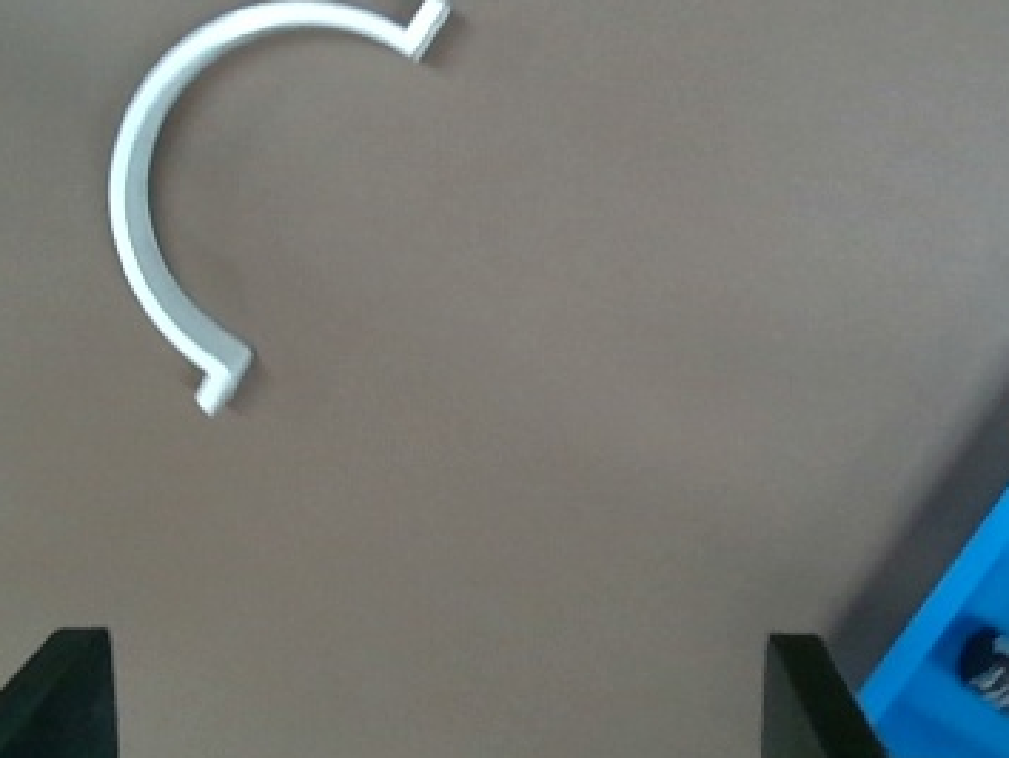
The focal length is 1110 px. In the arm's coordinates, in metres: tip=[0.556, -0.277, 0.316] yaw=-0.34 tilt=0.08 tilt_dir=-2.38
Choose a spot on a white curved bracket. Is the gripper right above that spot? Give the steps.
White curved bracket: at (192, 331)
Going straight down, the gripper lands at: (512, 299)
Offset right in the image ≈ -0.137 m
Offset up in the image ≈ -0.009 m
Image right, in the arm's axes = (cos(yaw), sin(yaw)) = (cos(-0.34), sin(-0.34)) = (0.943, -0.333)
Image up, in the arm's axes = (-sin(yaw), cos(yaw)) = (0.333, 0.943)
Move = offset right × image right + offset up × image up = -0.137 × (0.943, -0.333) + (-0.009) × (0.333, 0.943) = (-0.132, 0.037) m
Target = tip + move = (0.556, -0.277) + (-0.132, 0.037) = (0.424, -0.240) m
Distance to move = √((-0.132)² + 0.037²) = 0.137 m
Lined up (within 0.02 m)? 0.137 ≥ 0.02, so no
